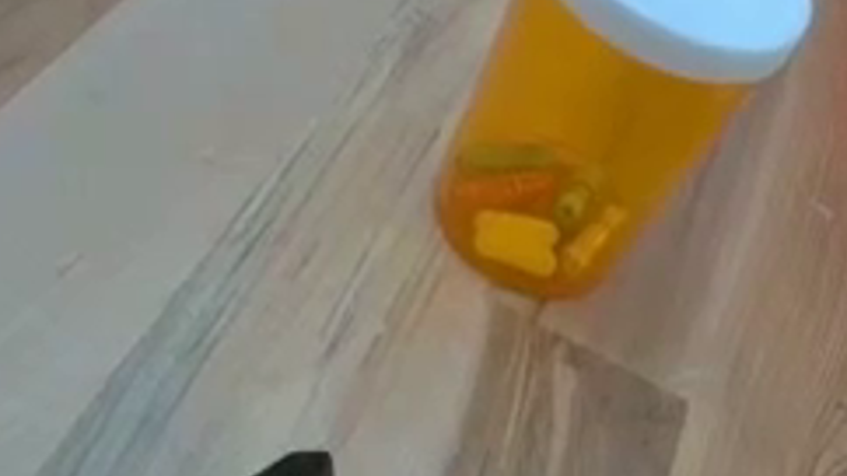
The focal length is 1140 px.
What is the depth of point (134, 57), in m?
0.213
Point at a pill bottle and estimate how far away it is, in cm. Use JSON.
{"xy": [656, 19], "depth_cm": 16.0}
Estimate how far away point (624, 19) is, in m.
0.161
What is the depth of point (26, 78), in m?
0.201
